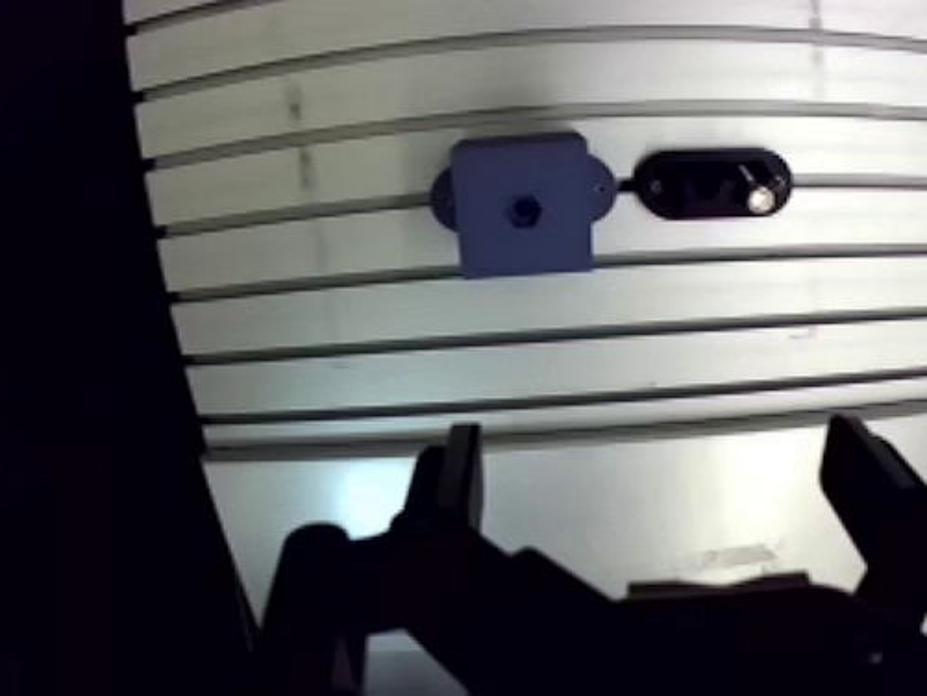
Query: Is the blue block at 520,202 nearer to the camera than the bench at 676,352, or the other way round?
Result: The blue block.
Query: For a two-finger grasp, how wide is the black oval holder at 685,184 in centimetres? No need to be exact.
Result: 4 cm.
